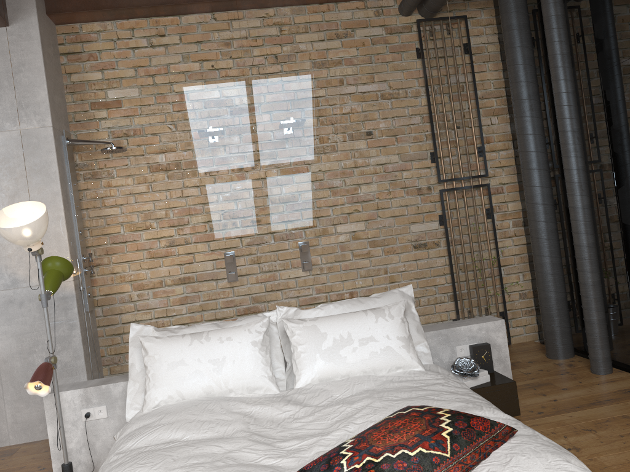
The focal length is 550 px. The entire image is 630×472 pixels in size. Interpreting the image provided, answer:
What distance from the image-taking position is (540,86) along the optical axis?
4.30 meters

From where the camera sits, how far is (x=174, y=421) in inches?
100

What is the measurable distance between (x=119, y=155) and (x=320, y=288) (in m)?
1.52

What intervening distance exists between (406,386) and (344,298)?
1.02 m

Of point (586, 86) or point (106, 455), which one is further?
point (586, 86)

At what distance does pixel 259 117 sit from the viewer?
3.51 meters

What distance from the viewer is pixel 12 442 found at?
389cm

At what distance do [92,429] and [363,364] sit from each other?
162 centimetres

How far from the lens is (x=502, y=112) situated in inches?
191

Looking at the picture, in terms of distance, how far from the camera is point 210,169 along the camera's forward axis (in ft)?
11.4

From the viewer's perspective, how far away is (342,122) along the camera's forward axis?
141 inches

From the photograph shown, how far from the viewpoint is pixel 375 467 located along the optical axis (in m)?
1.55

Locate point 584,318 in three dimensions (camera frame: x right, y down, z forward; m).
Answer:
(1.84, 0.57, 3.73)

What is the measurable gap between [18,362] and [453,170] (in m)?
3.34

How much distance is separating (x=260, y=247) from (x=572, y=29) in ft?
8.72

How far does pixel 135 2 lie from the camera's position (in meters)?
3.43

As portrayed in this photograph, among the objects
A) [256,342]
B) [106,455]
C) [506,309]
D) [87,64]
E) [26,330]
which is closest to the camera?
[256,342]

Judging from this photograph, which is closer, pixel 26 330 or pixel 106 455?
pixel 106 455

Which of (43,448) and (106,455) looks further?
(43,448)

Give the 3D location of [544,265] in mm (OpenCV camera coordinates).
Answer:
(1752, 228, 4160)

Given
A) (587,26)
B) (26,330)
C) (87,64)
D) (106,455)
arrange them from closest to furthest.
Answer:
(106,455) → (87,64) → (587,26) → (26,330)

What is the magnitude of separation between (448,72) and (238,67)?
141 centimetres

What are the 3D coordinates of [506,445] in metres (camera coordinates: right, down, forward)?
(0.64, 0.70, 1.82)
